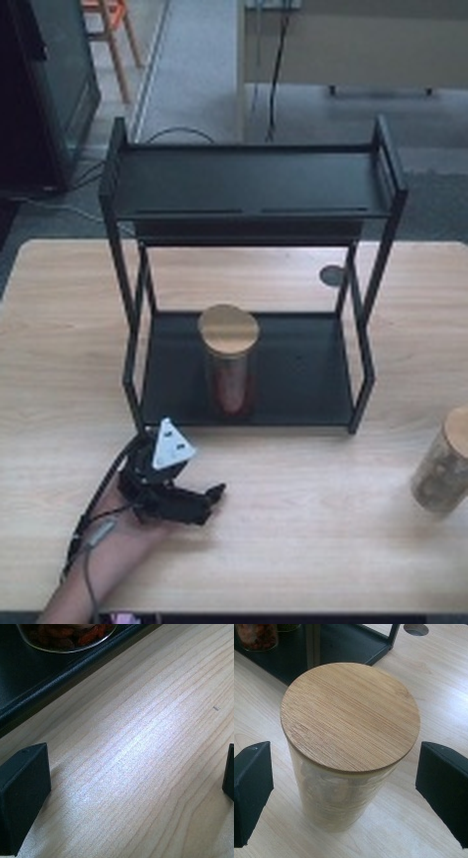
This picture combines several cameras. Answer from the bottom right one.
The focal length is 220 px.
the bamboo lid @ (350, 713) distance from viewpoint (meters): 0.104
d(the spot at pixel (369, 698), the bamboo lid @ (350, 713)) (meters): 0.014
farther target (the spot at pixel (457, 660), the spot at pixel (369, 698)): spot at pixel (457, 660)
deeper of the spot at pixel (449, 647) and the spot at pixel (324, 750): spot at pixel (449, 647)
